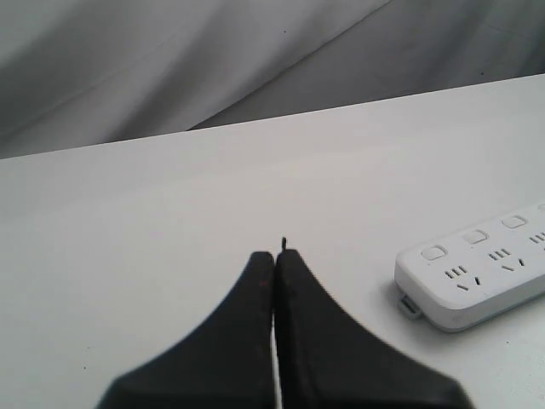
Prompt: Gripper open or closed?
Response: closed

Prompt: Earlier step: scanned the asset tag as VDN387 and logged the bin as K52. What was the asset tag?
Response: VDN387

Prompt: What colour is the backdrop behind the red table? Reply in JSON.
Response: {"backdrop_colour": "grey", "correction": "the table is white, not red"}

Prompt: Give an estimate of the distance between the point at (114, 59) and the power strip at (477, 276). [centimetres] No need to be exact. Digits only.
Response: 77

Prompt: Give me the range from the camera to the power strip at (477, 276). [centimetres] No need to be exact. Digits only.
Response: 32

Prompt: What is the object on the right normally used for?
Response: plugging in electrical devices

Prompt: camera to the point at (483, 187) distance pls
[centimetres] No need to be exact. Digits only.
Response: 46

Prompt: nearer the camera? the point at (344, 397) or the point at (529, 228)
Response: point at (344, 397)

